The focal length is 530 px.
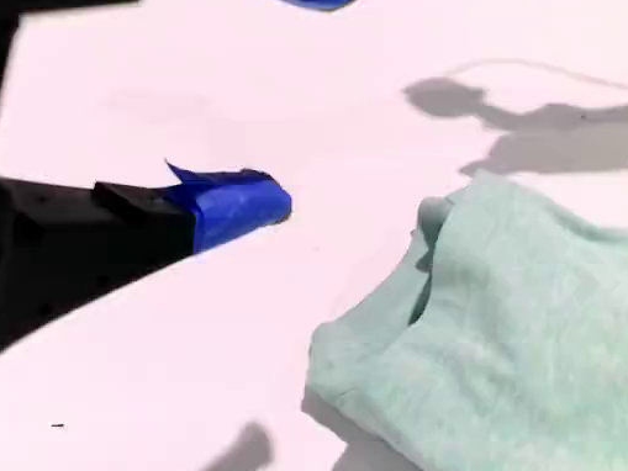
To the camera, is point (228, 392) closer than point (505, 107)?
Yes

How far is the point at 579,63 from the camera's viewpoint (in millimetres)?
294

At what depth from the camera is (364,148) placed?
0.267m

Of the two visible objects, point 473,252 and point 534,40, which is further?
point 534,40

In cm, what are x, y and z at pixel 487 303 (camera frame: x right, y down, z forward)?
(6.0, 2.6, 18.3)

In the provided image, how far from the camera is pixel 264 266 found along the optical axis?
0.732 ft

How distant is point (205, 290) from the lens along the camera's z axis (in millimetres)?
219

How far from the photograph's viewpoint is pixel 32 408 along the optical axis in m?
0.196

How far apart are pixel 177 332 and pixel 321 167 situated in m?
0.110

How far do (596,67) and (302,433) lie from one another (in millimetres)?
261

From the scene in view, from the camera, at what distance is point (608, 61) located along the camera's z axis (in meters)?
0.291

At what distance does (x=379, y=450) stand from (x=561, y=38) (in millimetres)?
281

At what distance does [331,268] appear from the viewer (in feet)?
0.714

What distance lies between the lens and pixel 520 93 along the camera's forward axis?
28.3cm

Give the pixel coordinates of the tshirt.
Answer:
(552,335)

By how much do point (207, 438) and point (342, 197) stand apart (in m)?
0.123

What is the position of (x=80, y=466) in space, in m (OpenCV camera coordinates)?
(-0.074, 0.080, 0.179)
